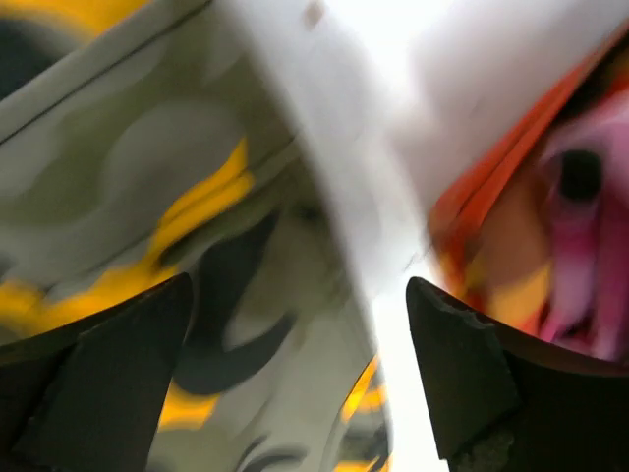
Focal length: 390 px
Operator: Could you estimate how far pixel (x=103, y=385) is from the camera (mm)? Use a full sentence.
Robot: Relative to the camera, pixel (x=103, y=385) sits at a depth of 86 millimeters.
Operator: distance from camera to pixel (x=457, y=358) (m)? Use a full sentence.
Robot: Pixel (x=457, y=358) lies at roughly 0.096 meters from the camera.
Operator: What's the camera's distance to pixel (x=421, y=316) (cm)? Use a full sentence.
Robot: Pixel (x=421, y=316) appears at a camera distance of 12.8 centimeters.
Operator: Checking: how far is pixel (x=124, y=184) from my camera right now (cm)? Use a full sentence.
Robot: The range from the camera to pixel (x=124, y=184) is 13.9 centimeters.
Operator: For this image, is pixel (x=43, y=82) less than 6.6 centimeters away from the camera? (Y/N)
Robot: N
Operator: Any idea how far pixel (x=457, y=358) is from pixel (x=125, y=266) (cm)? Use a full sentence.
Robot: The real-world distance between pixel (x=457, y=358) and pixel (x=125, y=266) is approximately 12.6 centimeters.
